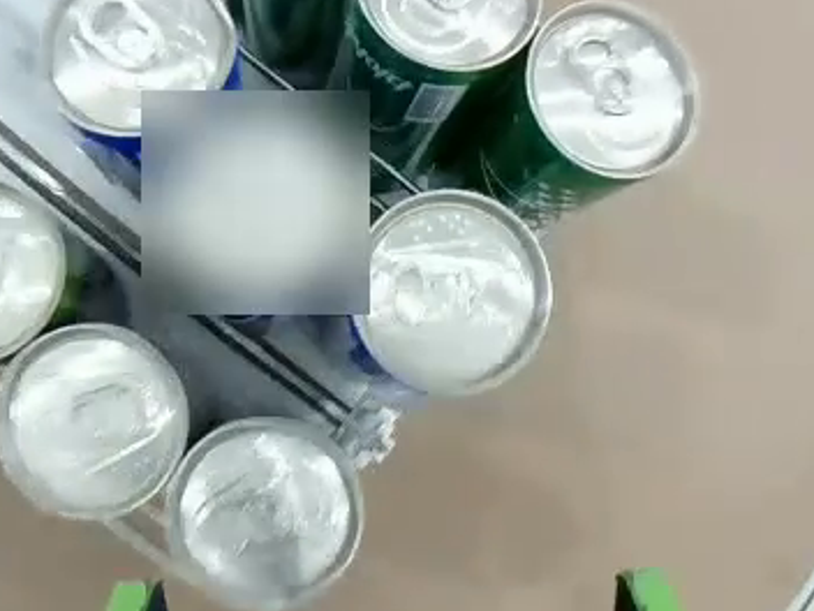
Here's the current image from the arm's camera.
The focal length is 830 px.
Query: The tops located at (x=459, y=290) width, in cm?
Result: Roughly 4.7cm.
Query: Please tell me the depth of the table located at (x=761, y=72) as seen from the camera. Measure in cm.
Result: About 38.4cm.
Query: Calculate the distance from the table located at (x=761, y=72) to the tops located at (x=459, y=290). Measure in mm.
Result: Roughly 273mm in a straight line.
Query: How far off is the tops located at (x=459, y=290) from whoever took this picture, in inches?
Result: 8.2in, roughly.
